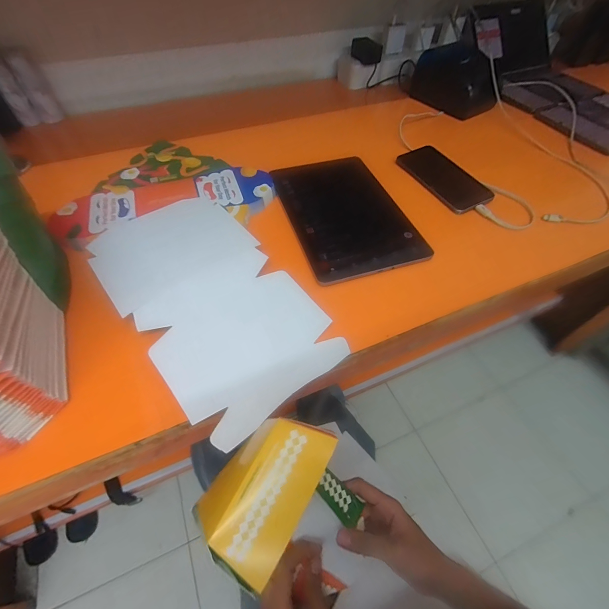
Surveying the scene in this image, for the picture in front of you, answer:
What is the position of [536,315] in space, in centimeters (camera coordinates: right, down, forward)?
(96.1, 4.4, 130.4)

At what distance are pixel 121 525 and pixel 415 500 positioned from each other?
2.864ft

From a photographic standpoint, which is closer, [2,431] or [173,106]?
[2,431]

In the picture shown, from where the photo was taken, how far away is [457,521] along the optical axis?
92.5cm

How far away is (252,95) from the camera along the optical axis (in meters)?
0.750

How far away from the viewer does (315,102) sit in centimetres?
77.0

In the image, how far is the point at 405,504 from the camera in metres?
0.964

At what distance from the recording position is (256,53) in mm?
696

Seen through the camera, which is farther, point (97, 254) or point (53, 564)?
point (53, 564)

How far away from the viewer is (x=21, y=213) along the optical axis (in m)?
0.323

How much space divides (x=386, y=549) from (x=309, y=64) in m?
0.904

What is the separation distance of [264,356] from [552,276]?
1.290 feet

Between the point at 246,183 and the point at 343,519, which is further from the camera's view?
the point at 246,183

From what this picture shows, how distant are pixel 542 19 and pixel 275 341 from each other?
1052mm

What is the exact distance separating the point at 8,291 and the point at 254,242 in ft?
0.806

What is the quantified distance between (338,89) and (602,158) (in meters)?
0.553

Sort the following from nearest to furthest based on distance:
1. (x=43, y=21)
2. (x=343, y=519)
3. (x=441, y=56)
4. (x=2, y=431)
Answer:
(x=2, y=431) → (x=343, y=519) → (x=43, y=21) → (x=441, y=56)

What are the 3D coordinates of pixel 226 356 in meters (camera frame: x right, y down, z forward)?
(-0.083, 0.056, 0.334)

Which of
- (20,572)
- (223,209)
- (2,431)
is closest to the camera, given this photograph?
(2,431)

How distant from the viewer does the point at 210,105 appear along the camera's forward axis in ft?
2.408

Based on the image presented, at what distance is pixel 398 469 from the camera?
1011mm

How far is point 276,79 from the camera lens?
0.738 metres

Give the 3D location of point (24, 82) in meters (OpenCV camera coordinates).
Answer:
(-0.491, -0.388, 0.550)
